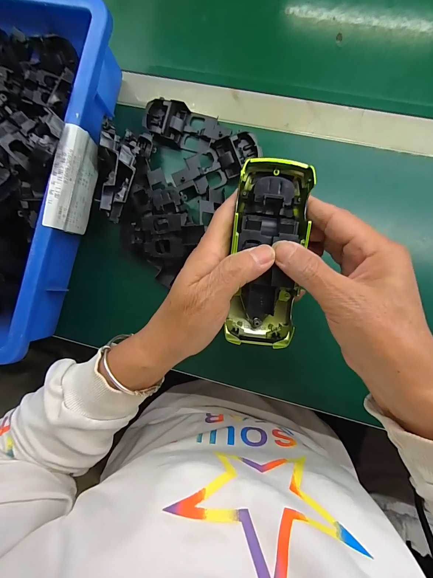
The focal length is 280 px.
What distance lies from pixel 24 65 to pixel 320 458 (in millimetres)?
526

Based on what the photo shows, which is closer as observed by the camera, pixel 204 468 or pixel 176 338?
pixel 176 338

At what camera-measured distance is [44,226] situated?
0.872ft

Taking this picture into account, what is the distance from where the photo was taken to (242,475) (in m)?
0.213

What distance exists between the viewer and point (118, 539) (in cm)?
16.6

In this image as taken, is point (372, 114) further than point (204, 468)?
Yes

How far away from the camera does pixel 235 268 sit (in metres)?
0.179

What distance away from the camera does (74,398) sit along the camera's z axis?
0.237m

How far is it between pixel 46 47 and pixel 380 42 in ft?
1.226

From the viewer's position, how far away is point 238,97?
329 millimetres

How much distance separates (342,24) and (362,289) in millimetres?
349

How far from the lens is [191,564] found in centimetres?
16.4

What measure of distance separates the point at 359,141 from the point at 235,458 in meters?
0.354

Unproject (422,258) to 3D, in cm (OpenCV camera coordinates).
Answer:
(22.6, -3.4, 30.3)

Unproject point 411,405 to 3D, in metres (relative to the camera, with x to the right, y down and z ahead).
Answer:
(0.115, 0.069, 0.163)

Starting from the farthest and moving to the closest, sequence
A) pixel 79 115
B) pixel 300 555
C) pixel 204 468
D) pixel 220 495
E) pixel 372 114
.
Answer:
pixel 372 114 → pixel 79 115 → pixel 204 468 → pixel 220 495 → pixel 300 555

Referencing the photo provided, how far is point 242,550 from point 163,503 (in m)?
0.058

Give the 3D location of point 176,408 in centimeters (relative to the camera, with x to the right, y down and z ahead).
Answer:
(-5.4, 16.0, 37.1)

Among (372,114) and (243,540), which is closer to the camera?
(243,540)

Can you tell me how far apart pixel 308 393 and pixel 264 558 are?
0.166 metres

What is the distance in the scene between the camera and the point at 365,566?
171 mm

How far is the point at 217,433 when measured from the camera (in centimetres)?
29.0

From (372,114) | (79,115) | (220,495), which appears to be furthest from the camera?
(372,114)
